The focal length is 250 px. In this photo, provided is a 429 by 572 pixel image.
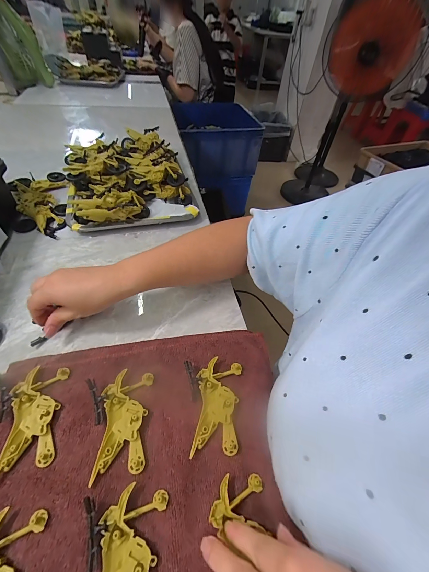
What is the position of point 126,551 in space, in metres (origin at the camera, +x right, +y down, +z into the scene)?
(-0.073, 0.220, 0.205)

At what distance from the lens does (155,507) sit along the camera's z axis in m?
0.225

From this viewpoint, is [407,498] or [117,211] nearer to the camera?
[407,498]

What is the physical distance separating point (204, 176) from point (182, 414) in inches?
47.08

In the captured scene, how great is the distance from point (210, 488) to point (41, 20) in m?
2.155

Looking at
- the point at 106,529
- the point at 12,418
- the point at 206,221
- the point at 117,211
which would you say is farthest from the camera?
the point at 206,221

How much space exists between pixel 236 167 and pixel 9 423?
135.2 centimetres

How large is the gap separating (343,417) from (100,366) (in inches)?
10.58

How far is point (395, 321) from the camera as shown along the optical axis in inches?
7.09

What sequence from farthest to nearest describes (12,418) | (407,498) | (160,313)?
(160,313), (12,418), (407,498)

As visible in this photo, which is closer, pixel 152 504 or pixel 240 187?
pixel 152 504

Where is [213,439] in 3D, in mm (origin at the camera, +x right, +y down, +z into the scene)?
(-1, 167, 269)

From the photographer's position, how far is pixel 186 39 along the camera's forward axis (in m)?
1.298

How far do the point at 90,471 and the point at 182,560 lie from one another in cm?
11.2

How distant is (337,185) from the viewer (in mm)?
2502

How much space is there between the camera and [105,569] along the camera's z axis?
0.198 metres

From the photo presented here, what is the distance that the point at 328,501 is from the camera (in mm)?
183

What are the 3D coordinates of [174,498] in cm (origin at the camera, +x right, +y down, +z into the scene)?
(-3.8, 20.0, 23.3)

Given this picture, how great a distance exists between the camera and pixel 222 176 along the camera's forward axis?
4.248ft

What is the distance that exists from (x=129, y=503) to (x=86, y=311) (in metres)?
0.204

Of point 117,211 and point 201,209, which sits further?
point 201,209

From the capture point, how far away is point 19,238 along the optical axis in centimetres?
46.6

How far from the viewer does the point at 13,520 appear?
218 millimetres
